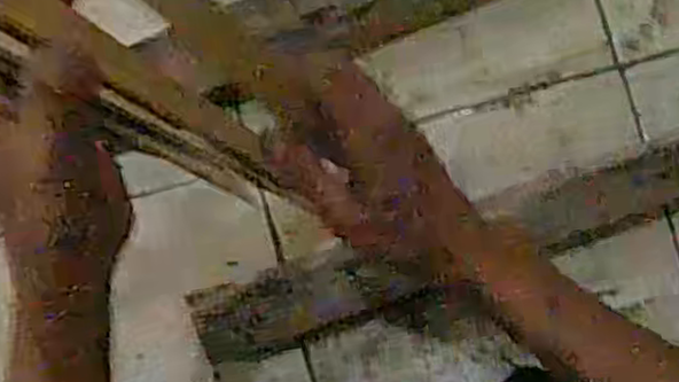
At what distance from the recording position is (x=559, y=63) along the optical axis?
64.0 cm

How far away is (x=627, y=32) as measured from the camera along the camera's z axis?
64.1cm

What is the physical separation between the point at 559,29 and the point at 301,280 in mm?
281

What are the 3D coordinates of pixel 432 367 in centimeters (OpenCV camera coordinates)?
(7.1, 13.4, 61.7)

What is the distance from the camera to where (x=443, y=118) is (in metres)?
0.636

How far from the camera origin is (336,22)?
2.082 feet

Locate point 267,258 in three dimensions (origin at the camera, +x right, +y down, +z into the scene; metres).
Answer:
(-0.053, 0.051, 0.627)

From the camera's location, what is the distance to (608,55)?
64.1 cm

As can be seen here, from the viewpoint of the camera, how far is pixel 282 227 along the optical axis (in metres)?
0.628

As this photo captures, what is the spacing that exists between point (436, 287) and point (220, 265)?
0.162 metres

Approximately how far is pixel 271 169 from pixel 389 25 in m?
0.141

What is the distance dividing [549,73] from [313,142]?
19.2 centimetres

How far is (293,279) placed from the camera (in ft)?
2.055

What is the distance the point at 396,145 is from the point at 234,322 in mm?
180

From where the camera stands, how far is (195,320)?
613mm

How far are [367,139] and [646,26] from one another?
0.786ft

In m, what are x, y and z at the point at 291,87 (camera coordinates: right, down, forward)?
(-0.035, -0.077, 0.633)

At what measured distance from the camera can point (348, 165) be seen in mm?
636
